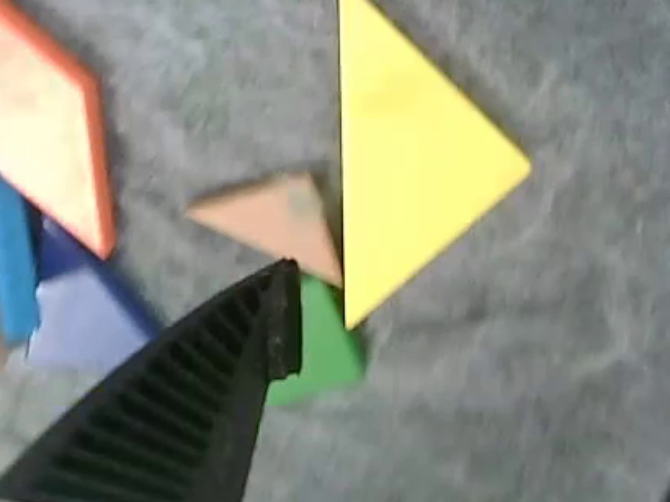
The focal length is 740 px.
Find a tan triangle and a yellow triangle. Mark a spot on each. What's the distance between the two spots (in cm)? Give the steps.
Tan triangle: at (276, 218), depth ≈ 20.3 cm
Yellow triangle: at (428, 162), depth ≈ 19.5 cm
Gap across the image ≈ 4.4 cm
Depth gap = 20.3 − 19.5 = 0.8 cm
Distance = √(gap across the image² + depth gap²) = √(4.4² + 0.8²) = 4.5 cm
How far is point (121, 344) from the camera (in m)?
0.211
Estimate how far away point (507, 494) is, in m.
0.241
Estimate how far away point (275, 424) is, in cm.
23.1
